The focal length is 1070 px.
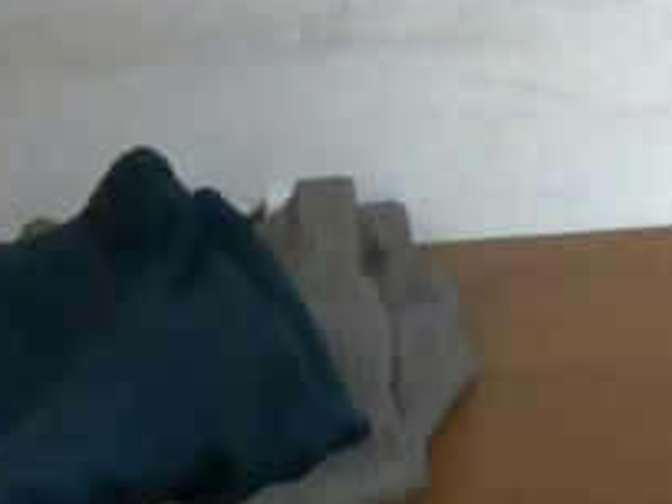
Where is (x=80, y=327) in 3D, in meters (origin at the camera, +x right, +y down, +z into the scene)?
(-0.099, 0.032, 0.470)

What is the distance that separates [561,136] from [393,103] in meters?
0.095

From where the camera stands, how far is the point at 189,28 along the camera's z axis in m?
0.631

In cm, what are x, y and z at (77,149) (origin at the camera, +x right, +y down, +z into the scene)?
(-14.0, -5.6, 67.7)

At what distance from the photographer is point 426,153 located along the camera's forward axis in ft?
2.052

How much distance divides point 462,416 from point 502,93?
0.696 ft

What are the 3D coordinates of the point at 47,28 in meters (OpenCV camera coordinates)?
(-0.148, -0.118, 0.651)

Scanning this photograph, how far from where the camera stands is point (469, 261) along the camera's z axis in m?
0.610

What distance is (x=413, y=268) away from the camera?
57.3cm

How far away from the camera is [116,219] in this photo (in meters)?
0.556

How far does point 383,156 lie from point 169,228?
148 millimetres

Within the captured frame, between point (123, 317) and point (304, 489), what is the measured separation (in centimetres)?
10.7

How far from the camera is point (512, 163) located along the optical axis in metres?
0.615

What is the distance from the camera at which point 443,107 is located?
2.008ft

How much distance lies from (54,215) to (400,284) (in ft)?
0.799

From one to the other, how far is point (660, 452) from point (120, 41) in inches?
15.15

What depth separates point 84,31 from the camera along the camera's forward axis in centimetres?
64.7

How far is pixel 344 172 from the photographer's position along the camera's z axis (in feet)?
2.108
